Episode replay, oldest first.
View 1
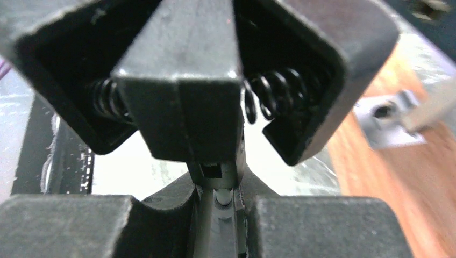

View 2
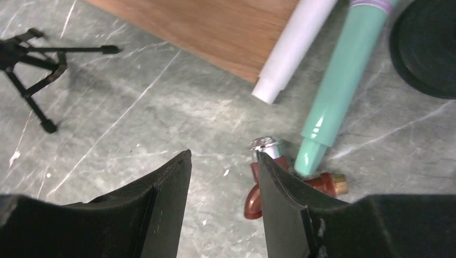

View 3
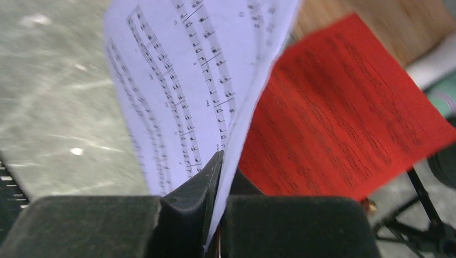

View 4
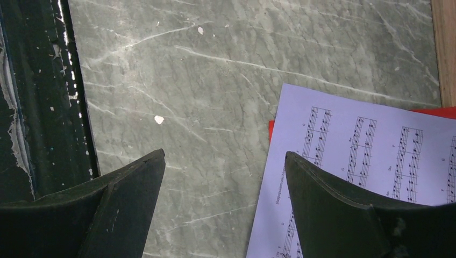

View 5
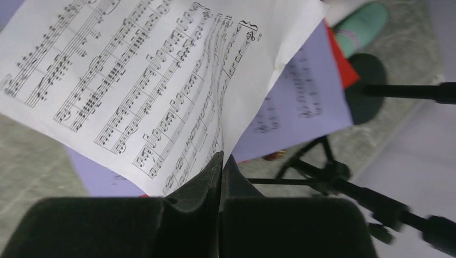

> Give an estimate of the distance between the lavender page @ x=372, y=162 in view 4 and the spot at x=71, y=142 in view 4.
Approx. 32.6 centimetres
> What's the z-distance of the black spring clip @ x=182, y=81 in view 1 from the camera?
Approx. 3.5 centimetres
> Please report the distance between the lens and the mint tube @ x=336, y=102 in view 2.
Approx. 21.9 centimetres
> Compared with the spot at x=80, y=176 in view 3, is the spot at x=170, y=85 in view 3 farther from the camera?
No
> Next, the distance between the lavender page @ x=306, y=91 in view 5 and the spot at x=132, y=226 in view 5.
Approx. 26.0 centimetres
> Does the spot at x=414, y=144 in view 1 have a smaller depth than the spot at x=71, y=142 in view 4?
No
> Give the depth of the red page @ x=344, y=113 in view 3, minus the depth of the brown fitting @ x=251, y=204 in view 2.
4.8 centimetres
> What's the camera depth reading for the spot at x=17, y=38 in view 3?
Approx. 29.2 centimetres
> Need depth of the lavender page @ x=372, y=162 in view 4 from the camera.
Approx. 25.5 centimetres
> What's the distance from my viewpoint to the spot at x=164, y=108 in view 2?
Approx. 30.6 centimetres
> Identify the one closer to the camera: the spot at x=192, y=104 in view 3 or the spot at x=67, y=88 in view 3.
The spot at x=192, y=104 in view 3
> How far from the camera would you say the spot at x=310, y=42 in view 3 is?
Approx. 31.4 centimetres
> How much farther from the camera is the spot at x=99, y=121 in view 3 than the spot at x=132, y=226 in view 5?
26.1 centimetres
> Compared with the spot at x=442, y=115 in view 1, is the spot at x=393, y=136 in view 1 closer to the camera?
No
